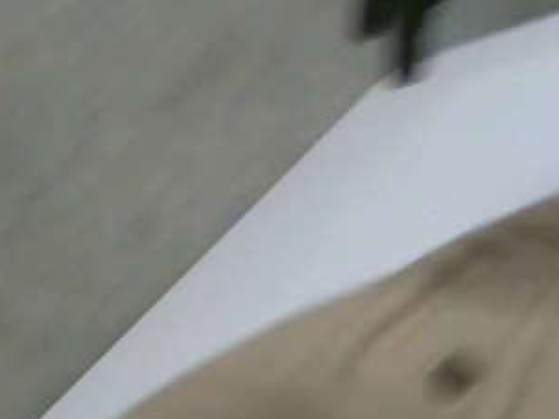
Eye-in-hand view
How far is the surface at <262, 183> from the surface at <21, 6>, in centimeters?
around 34.0 centimeters

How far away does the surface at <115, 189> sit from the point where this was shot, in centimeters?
around 75.3 centimeters

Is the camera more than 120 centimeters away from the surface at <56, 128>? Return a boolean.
false

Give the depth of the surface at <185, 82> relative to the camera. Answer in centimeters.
around 81.5 centimeters

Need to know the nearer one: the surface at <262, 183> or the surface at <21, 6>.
the surface at <21, 6>

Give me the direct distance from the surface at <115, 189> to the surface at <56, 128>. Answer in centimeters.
around 8.8 centimeters

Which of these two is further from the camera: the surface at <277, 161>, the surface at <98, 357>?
the surface at <277, 161>

